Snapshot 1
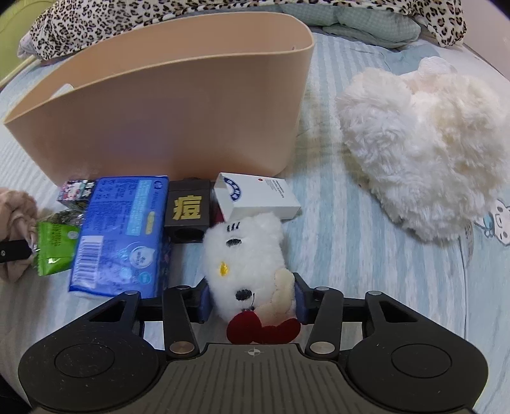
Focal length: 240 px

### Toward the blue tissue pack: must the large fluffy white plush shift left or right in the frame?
Left.

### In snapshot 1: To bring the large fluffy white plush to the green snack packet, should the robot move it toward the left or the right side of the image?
Left.

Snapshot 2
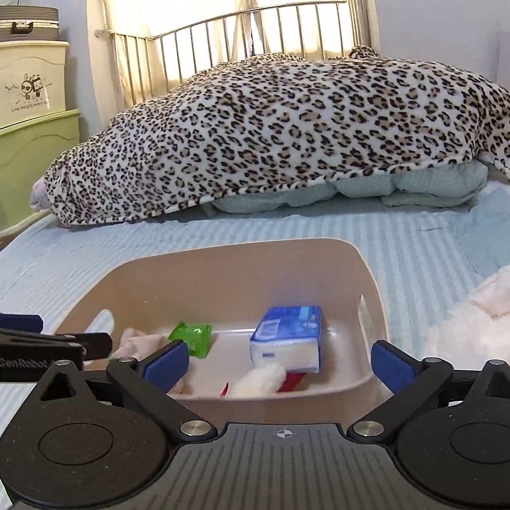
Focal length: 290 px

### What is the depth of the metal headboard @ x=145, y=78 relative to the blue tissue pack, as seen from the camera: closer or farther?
Farther.

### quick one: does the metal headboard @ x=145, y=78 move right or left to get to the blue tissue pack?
Right.

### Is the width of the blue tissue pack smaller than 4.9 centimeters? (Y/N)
N.

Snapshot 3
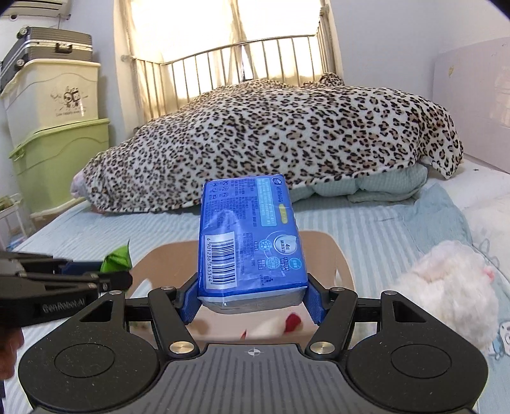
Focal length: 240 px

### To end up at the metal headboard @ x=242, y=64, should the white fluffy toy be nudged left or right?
Left.

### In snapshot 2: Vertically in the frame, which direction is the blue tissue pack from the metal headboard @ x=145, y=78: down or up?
Down.

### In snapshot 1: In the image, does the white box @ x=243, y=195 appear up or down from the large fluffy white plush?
Up.

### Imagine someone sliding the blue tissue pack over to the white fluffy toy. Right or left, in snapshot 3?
Right.

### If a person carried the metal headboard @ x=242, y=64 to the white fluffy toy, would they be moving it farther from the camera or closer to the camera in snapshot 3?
Closer.

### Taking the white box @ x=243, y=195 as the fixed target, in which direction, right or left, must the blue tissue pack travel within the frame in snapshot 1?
Right.

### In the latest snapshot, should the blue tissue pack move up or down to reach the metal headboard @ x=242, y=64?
Up.

